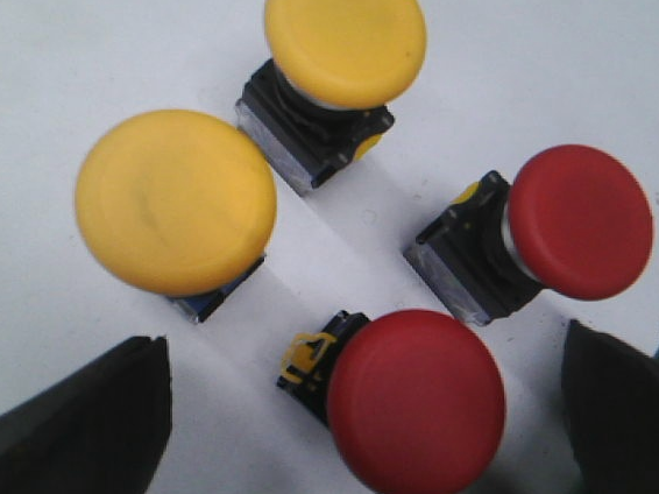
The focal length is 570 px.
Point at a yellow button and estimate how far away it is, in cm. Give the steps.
Position in the image: (175, 189)
Edges: (175, 111), (175, 295)
Size in pixels = 295 - 111 = 184 px
Actual size ≈ 3.7 cm
Distance = focal length * actual size / size in pixels = 570 * 3.7 / 184 = 11.5 cm
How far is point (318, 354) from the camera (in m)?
0.15
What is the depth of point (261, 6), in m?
0.21
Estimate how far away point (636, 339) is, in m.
0.22
